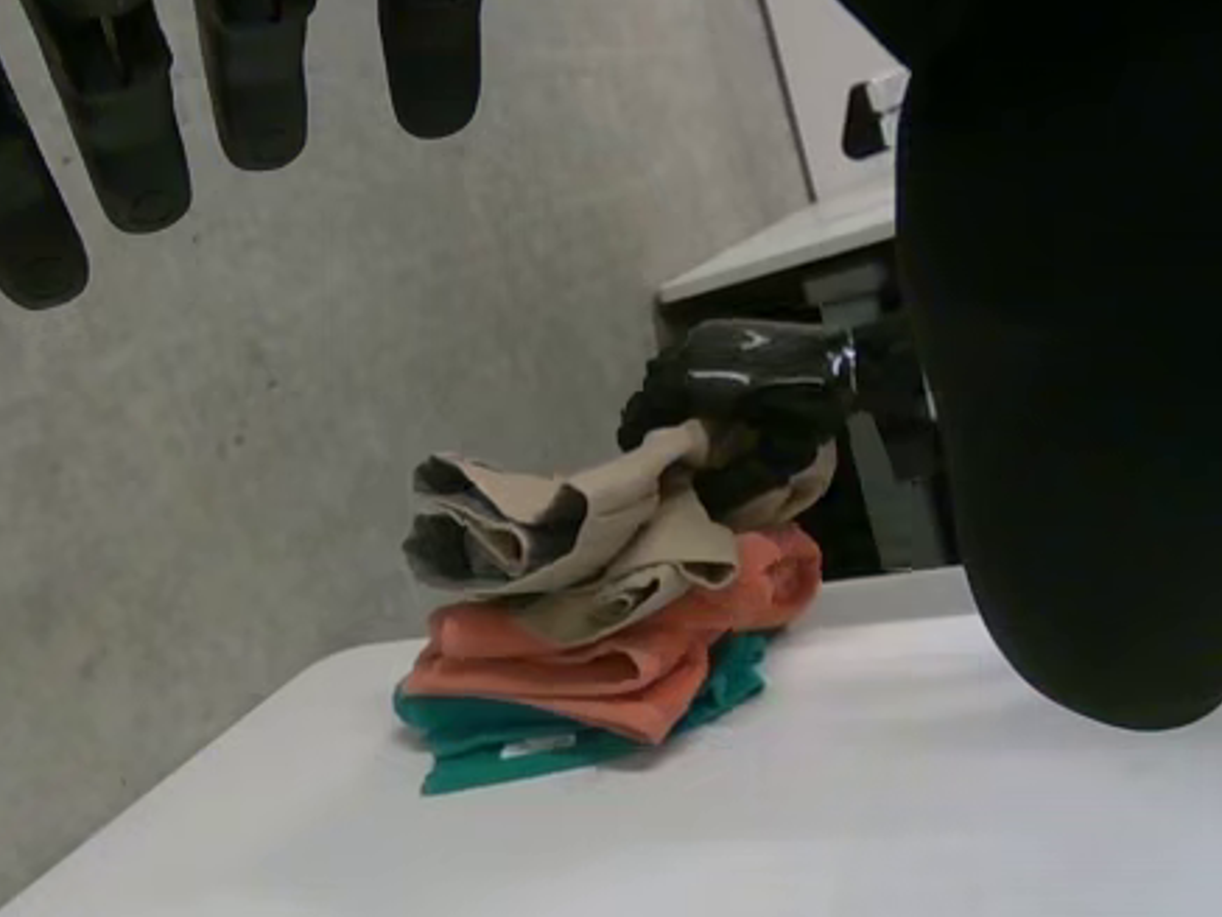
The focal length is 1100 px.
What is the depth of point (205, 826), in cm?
72.7
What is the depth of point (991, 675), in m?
0.57
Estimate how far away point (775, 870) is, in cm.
47.2
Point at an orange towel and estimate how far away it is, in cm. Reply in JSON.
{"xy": [627, 680], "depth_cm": 58.3}
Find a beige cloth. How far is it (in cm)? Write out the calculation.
Position in the image: (683, 552)
Endpoints: (564, 647), (711, 521)
Size in pixels = sqrt((711 - 564)^2 + (647 - 521)^2) = 194 px
Real size: about 10.3 cm
Distance = focal length * real size / size in pixels = 1100 * 10.3 / 194 = 58.4 cm
